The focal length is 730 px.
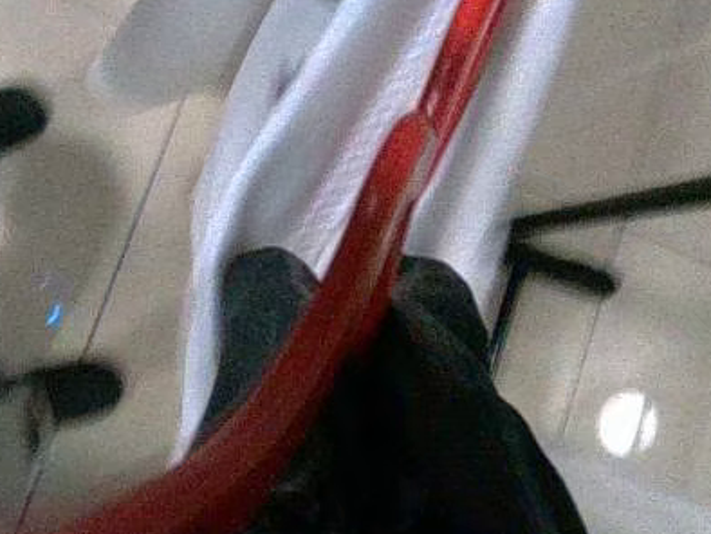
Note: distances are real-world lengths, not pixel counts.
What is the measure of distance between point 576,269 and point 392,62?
0.83 metres

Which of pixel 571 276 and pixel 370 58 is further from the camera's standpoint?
pixel 571 276

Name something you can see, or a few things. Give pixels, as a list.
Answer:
- red hanger (457, 69)

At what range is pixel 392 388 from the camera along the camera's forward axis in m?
0.07

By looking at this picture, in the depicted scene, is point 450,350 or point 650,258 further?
point 650,258

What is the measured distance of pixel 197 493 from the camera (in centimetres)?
6.6

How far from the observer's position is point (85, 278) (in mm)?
721

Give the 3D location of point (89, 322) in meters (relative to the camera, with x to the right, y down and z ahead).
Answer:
(-0.272, 0.057, 0.720)

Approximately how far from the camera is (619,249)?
920 millimetres

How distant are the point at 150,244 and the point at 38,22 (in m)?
0.26

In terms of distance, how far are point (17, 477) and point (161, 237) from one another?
0.35 metres

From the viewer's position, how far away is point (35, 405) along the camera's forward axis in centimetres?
47.8

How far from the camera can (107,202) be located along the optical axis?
28.84 inches

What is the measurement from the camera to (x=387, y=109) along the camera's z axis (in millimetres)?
98

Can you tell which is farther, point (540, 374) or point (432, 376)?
point (540, 374)

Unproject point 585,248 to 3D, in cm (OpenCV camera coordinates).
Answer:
(27.2, -2.4, 90.7)

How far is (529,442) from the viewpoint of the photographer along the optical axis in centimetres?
7.0
